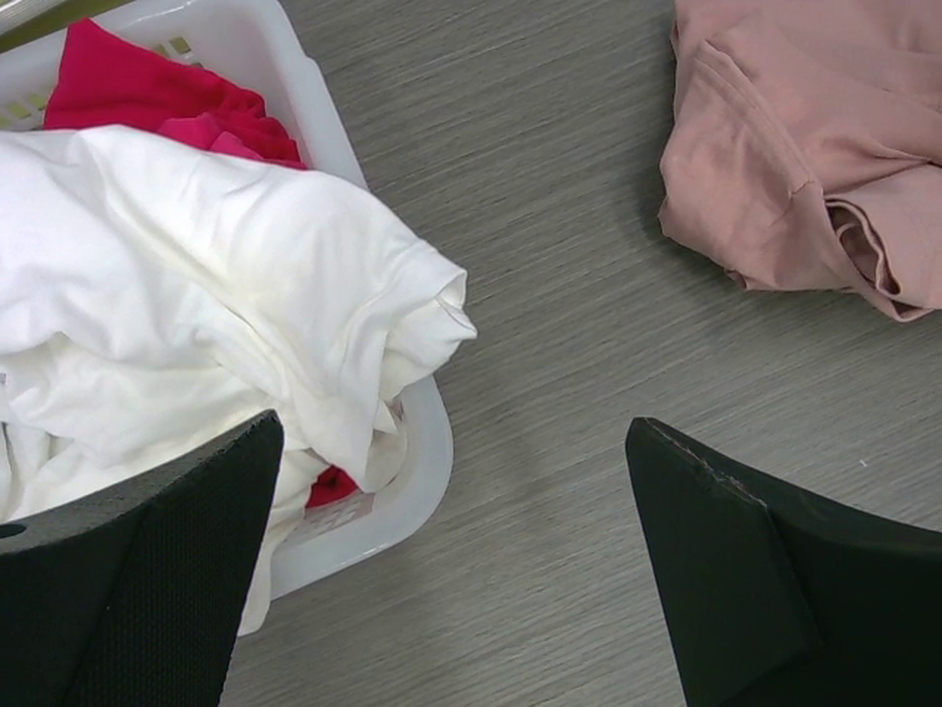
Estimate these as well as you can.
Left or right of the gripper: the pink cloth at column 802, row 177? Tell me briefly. Looks like right.
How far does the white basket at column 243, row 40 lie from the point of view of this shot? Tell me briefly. About 26.7 cm.
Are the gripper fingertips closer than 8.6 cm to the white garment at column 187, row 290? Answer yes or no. no
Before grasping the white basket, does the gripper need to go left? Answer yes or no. yes
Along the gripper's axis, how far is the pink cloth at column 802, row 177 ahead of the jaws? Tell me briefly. 15.0 cm.
